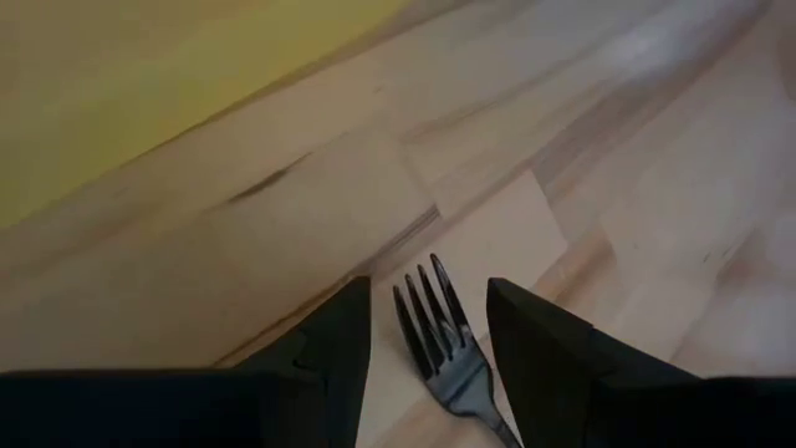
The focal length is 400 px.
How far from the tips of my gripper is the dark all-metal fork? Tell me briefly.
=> About 5.2 cm from the dark all-metal fork.
